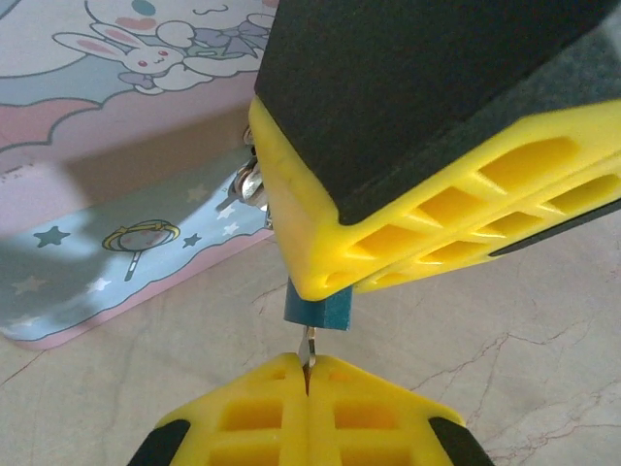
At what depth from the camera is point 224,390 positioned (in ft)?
0.242

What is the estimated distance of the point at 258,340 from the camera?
0.131m

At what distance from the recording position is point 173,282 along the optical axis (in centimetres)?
13.4

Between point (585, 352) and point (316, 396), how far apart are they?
14.1 centimetres

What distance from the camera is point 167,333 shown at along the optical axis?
127 millimetres

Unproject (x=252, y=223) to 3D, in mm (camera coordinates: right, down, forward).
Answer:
(-19, -4, 136)

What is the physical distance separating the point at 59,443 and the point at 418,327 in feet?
0.397

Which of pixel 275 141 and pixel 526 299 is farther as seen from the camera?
pixel 526 299

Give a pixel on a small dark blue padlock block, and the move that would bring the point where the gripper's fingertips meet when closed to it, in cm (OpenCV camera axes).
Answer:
(319, 311), offset (0.2, -1.9, -1.2)

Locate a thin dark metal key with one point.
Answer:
[308,346]

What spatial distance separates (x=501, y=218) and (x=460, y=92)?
3.2cm

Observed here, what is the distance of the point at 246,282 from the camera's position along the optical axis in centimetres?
14.3

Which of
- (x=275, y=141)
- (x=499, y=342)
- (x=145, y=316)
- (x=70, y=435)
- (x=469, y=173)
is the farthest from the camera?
(x=499, y=342)

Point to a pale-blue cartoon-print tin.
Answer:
(116,262)

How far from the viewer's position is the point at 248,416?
73mm

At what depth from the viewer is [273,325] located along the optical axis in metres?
0.135

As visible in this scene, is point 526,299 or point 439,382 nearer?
point 439,382

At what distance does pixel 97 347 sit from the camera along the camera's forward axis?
0.120m

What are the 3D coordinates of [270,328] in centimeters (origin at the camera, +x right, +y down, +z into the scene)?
(-1.2, 3.3, 13.4)

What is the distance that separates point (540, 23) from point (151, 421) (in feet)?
0.414
